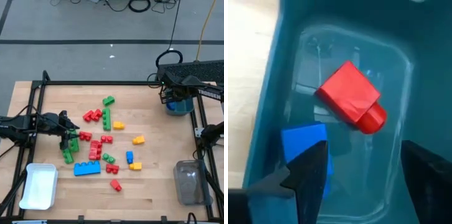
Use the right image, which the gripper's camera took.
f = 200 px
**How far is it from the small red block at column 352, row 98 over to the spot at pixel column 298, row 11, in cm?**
7.3 centimeters

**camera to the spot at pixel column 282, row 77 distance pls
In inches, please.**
6.1 inches

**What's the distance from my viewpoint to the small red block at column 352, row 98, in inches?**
5.9 inches

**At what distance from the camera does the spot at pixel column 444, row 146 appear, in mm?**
153 millimeters

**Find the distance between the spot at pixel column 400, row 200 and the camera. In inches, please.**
7.0 inches

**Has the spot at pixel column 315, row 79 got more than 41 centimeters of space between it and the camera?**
no

